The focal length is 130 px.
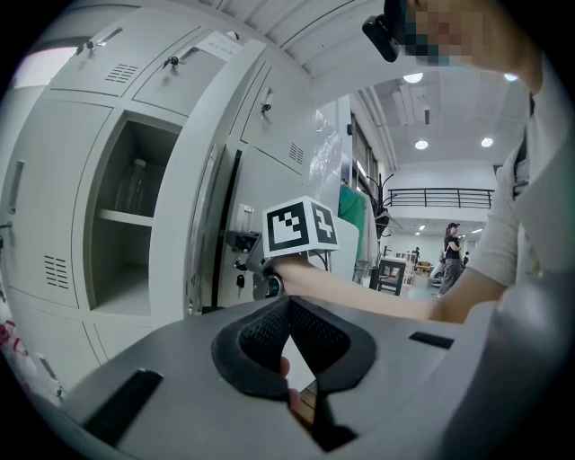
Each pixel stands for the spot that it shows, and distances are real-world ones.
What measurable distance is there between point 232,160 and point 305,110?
45.4 cm

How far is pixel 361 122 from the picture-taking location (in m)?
3.238

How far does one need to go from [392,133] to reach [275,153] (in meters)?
5.873

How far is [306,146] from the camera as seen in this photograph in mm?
499

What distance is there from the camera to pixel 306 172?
0.504 metres

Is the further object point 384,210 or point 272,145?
point 384,210

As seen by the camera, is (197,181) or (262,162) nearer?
(197,181)

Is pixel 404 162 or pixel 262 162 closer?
pixel 262 162

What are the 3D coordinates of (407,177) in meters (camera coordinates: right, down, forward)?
(5.517, -2.371, 4.838)

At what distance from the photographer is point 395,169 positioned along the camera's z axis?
5212mm

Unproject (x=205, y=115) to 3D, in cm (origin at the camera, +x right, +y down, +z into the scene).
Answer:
(-5.0, -6.9, 6.1)

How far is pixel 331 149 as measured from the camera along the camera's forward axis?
788mm

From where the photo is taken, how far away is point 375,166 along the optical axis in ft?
16.033

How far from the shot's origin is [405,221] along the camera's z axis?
16.211 feet

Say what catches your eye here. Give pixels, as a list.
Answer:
- bottle [135,184]

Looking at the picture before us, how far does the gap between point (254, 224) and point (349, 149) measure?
7.427ft

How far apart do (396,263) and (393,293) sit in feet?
2.316

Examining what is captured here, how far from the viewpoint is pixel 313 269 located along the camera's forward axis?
167mm
